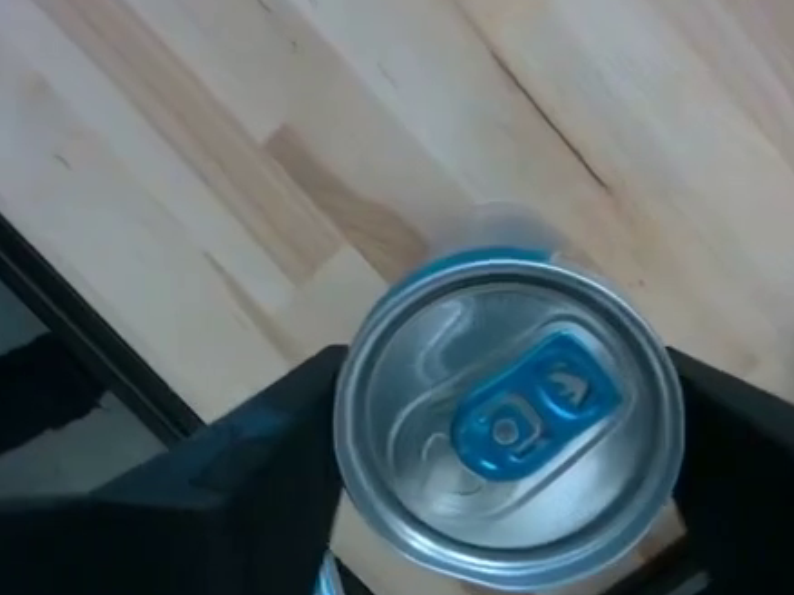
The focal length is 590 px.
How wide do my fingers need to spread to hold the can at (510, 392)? 5.1 cm
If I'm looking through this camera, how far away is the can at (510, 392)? 8.5 cm
